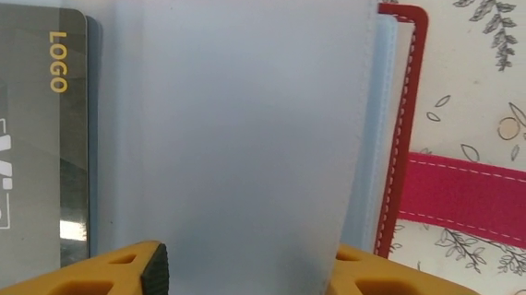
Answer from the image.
<question>Packing a shelf left to right in the order shown in the photo, does the credit card near [12, 211] go in before or after the wallet near [247, 116]? Return JSON.</question>
<answer>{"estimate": "before"}</answer>
<question>If this photo were rotated 180 degrees, which would then sit nearer the bottom edge, the wallet near [247, 116] or the credit card near [12, 211]? Return JSON.</question>
<answer>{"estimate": "the wallet"}</answer>
<question>Would it be wrong to say the part of the red cover near [406, 13] is in the left half of the picture? Return JSON.</question>
<answer>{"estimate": "yes"}</answer>
<question>Should I advise someone starting from the credit card near [12, 211] to search to the right in the image for the wallet near [247, 116]? Return JSON.</question>
<answer>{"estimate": "yes"}</answer>
